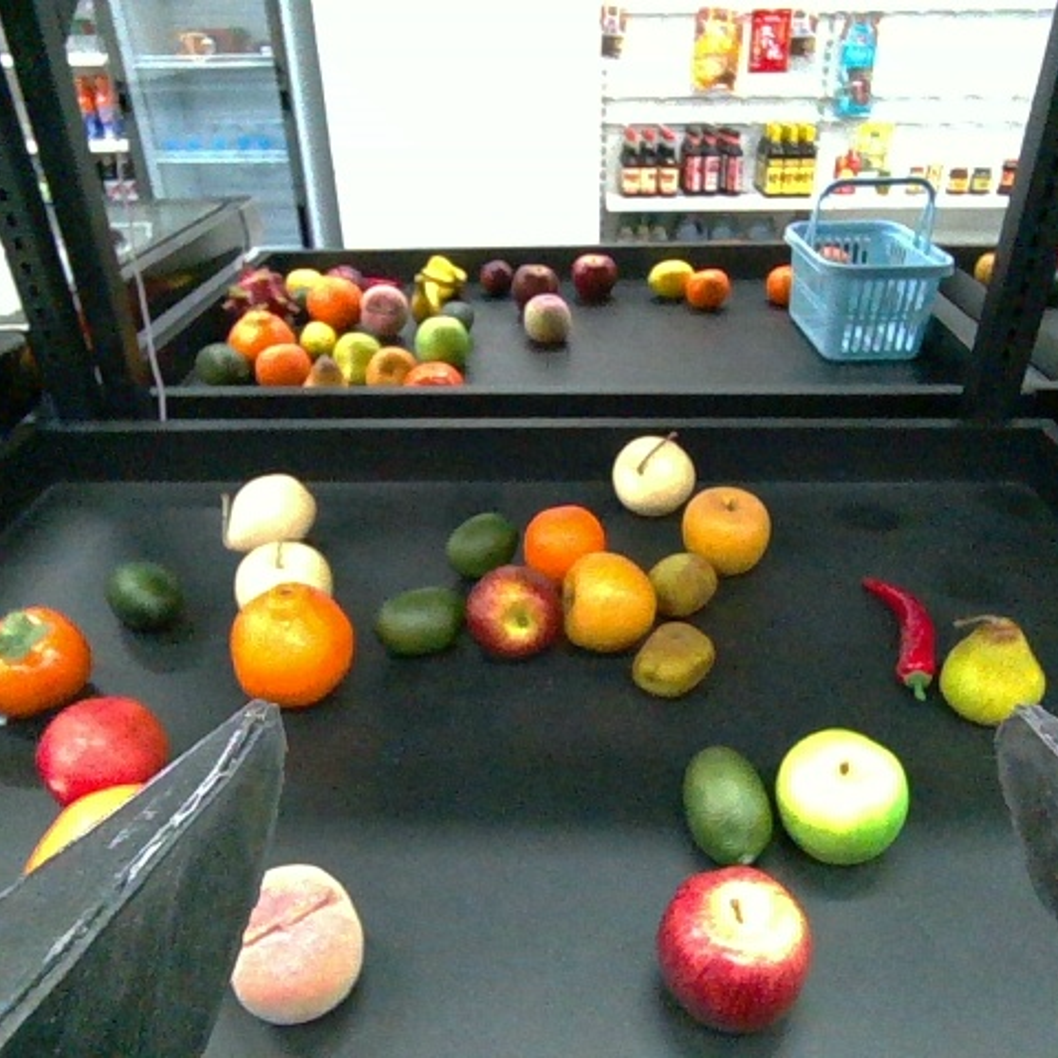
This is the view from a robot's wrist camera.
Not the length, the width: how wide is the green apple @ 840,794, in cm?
Probably around 8.3 centimeters.

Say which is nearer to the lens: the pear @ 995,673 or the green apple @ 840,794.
The green apple is nearer the lens.

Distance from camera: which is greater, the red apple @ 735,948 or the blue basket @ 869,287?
The farther one is the blue basket.

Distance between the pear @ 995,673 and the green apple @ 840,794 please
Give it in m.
Best guess: 0.203 meters.

